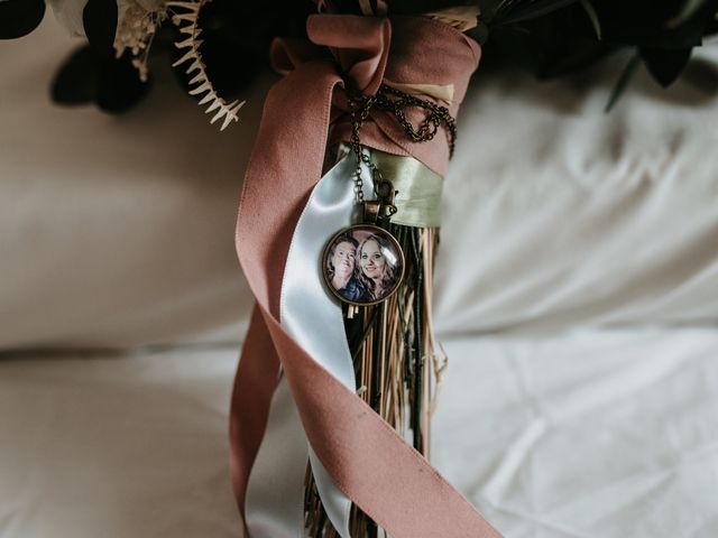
Query: Measured side to side, is the photograph inside locket larger than 0.04 meters? (Y/N)
Result: N
Query: Which one is deeper in the image, the photograph inside locket or the ribbon tail @ (258, 408)? Use a full sentence.
Result: Of the ribbon tail @ (258, 408) and the photograph inside locket, the more distant from the viewpoint is the ribbon tail.
Query: In three-dimensional space, how far apart are the ribbon tail @ (258, 408) and the sage green ribbon @ (412, 189)? [metres] Roughly is fine. Use a full sentence.
Result: Going straight from the ribbon tail @ (258, 408) to the sage green ribbon @ (412, 189) covers 0.11 meters.
